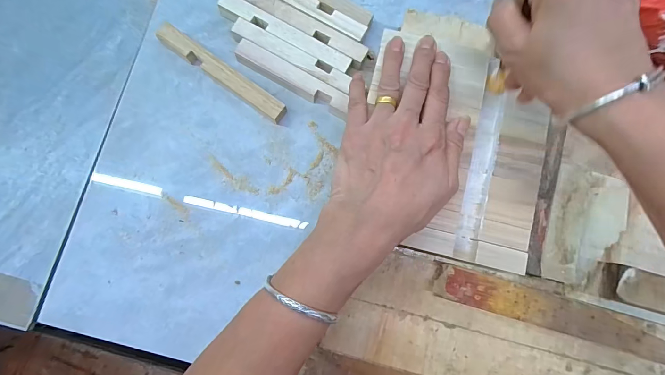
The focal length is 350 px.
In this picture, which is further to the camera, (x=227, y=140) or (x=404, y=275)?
(x=227, y=140)

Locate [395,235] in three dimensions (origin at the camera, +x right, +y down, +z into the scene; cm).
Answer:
(4.3, 3.3, 23.6)

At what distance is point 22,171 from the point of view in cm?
35.1

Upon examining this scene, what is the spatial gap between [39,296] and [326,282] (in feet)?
0.97

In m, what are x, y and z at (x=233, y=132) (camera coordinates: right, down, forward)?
(-0.102, -0.057, 0.360)

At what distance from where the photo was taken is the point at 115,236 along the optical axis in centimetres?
34.1

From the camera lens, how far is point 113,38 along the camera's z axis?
1.213 ft

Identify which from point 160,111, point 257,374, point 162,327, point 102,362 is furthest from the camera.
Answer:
point 102,362

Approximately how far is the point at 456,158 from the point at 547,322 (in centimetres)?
15.6

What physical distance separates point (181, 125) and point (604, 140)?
351 millimetres

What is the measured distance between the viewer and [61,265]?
1.104 ft

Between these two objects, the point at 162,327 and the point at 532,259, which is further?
the point at 162,327

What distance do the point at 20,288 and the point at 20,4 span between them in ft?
0.97

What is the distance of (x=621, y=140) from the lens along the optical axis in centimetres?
18.3

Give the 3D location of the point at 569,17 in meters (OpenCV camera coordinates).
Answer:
(0.128, -0.092, 0.188)

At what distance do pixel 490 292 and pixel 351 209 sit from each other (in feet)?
0.47

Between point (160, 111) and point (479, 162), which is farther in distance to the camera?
point (160, 111)

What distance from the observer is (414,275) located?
30.5 centimetres

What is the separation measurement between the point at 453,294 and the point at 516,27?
0.20 m

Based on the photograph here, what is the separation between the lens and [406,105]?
0.860 feet

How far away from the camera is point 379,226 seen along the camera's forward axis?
0.762 ft

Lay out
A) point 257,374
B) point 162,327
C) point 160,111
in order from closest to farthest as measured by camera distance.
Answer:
point 257,374, point 162,327, point 160,111

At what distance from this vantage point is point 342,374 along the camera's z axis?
31.2cm
